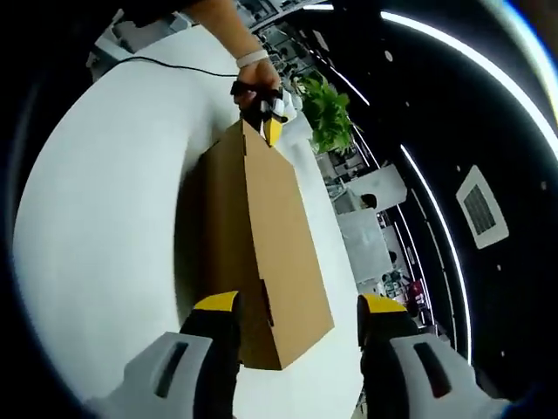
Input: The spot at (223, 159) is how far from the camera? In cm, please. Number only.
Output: 21.9
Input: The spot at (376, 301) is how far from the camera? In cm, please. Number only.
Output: 9.1
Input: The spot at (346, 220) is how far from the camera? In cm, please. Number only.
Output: 113.4
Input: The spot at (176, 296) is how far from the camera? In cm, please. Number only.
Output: 15.2
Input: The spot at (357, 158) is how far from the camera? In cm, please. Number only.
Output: 499.6
